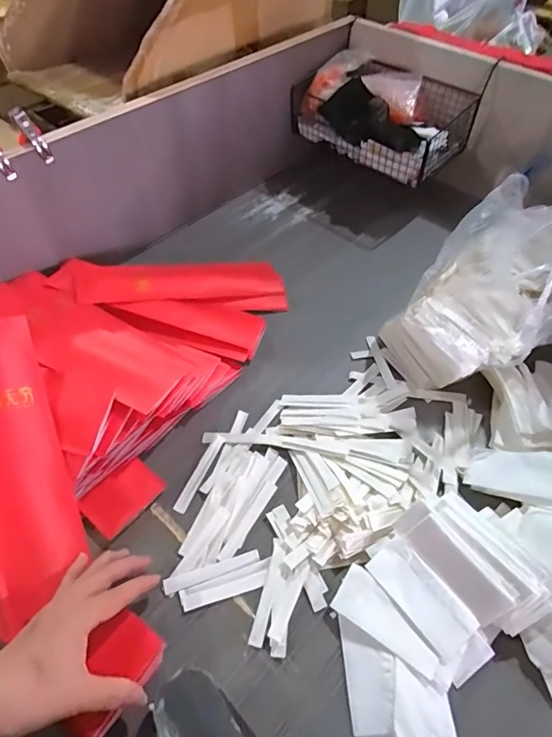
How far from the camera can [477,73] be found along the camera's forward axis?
666 mm

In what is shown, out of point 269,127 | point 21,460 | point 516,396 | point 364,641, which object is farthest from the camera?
point 269,127

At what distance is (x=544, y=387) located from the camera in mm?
546

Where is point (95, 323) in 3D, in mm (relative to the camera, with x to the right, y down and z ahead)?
(-212, -53, 517)

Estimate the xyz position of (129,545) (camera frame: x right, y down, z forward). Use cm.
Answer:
(-14.4, 17.4, 43.2)

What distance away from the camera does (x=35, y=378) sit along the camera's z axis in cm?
44.5

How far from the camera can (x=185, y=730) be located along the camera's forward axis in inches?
12.96

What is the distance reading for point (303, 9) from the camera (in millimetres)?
743

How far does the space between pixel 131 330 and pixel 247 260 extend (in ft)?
0.787

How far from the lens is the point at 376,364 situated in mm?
570

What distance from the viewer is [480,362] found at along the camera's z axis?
1.630 feet

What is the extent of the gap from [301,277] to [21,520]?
18.29 inches

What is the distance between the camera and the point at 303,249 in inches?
27.60

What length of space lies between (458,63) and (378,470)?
634mm

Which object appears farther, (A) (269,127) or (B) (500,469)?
(A) (269,127)

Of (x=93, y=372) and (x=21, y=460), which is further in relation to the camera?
(x=93, y=372)

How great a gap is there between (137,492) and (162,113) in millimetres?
499

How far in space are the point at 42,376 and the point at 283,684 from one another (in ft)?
1.198

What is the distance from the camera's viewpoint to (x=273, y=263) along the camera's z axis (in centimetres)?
68.1

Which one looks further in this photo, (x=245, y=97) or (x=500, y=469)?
(x=245, y=97)

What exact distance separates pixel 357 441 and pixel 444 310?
182 mm

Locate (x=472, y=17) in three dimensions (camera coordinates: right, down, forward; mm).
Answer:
(385, -687, 861)

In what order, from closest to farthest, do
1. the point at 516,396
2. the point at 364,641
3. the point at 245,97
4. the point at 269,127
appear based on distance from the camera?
the point at 364,641 → the point at 516,396 → the point at 245,97 → the point at 269,127
